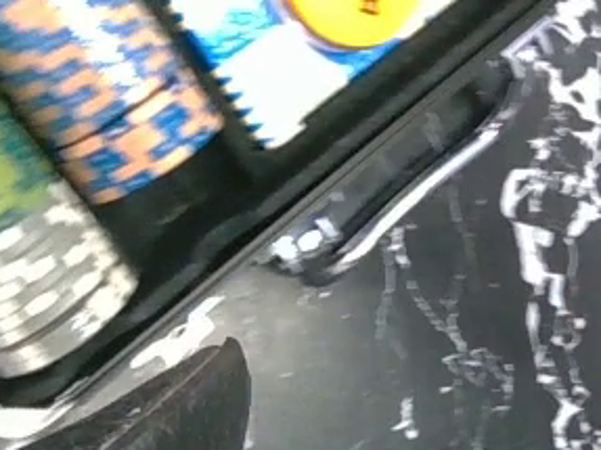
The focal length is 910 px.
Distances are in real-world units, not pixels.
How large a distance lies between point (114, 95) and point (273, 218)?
0.059 m

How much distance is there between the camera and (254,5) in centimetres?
26.2

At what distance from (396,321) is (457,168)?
60mm

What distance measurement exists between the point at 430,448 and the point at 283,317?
0.083 metres

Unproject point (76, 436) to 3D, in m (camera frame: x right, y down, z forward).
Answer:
(-0.024, 0.023, 0.104)

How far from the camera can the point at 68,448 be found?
0.101 metres

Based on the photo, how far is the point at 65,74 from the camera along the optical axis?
0.226 m

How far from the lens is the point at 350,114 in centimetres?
27.8

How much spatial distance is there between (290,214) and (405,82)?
0.178 ft

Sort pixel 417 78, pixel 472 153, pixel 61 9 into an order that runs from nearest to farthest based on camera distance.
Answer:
pixel 61 9
pixel 417 78
pixel 472 153

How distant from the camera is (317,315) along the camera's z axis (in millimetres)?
313

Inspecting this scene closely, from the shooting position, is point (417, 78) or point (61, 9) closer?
point (61, 9)

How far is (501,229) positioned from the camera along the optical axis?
0.347 meters

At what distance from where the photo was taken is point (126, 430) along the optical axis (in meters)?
0.104

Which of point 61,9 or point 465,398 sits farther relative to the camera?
point 465,398

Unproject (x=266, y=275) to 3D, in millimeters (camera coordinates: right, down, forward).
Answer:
(-10, 17, 303)

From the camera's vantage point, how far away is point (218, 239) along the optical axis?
0.843 ft

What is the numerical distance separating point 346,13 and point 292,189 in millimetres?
54

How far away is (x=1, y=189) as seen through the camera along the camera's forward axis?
22.0cm

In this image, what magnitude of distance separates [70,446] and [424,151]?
242 millimetres

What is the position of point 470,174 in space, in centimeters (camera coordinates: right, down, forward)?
(6.4, -1.9, 33.7)

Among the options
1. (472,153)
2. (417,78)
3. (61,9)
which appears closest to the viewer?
(61,9)

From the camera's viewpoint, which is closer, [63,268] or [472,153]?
[63,268]
